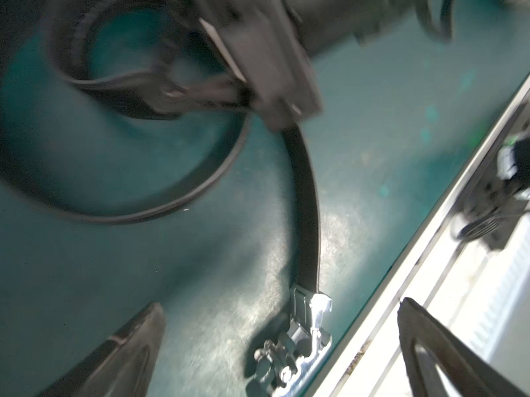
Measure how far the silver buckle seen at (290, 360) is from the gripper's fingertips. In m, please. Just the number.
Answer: 0.028
